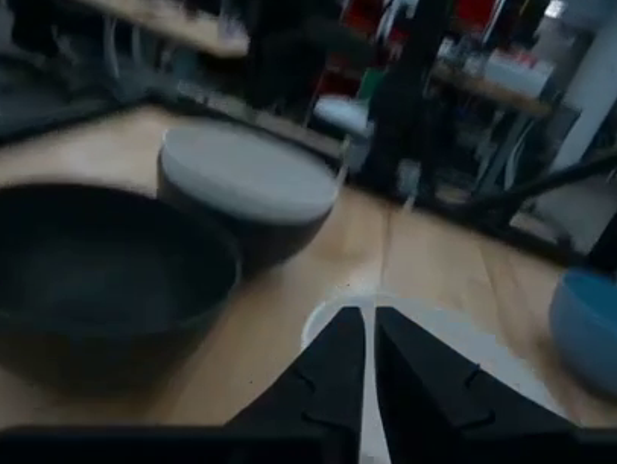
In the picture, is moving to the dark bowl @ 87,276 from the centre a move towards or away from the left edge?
towards
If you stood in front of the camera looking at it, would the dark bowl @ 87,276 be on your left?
no
